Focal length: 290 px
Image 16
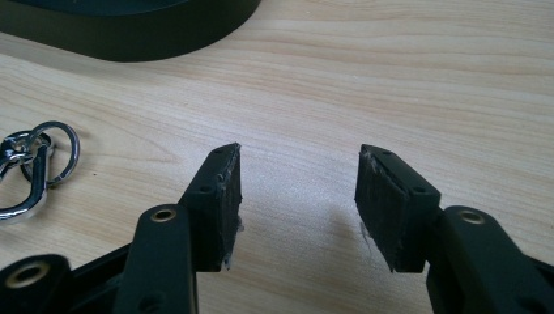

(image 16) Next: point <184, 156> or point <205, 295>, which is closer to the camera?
point <205, 295>
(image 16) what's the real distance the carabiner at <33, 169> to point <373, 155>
about 14 cm
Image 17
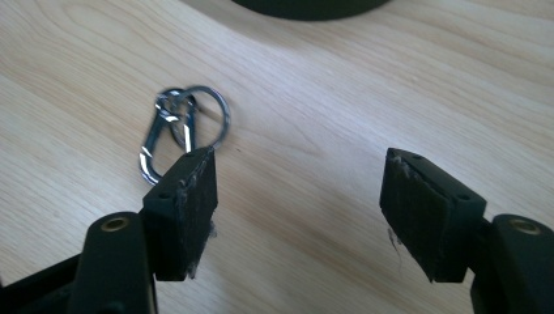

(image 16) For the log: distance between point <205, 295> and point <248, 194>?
about 4 cm
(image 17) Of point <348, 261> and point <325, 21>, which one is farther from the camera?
point <325, 21>
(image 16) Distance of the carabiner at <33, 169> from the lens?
about 12 cm
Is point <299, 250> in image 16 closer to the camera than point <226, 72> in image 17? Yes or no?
yes
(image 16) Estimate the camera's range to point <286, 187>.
about 12 cm
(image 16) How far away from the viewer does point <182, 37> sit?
about 16 cm
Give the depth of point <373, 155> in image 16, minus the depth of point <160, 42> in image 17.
-5 cm
